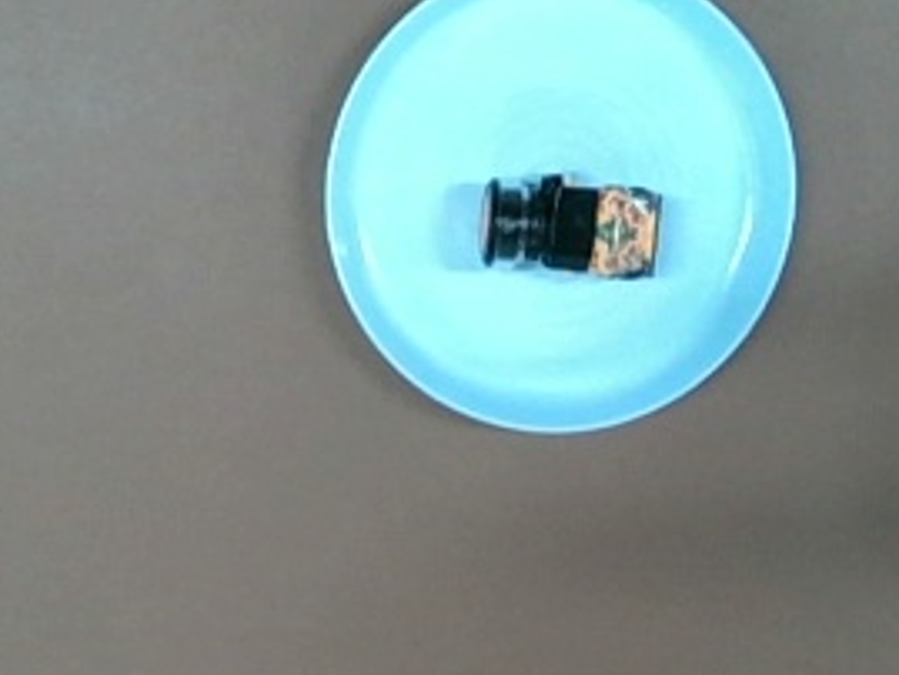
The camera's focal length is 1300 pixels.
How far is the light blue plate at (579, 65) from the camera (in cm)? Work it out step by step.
Actual span ≈ 18.5 cm
Opposite edges: (329, 193), (793, 193)
Apparent span = 793 - 329 = 464 px
Distance from the camera = focal length · actual span / apparent span = 1300 · 18.5 / 464 = 51.8 cm
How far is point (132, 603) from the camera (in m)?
0.570
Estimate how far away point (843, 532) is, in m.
0.564
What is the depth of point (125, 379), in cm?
54.7
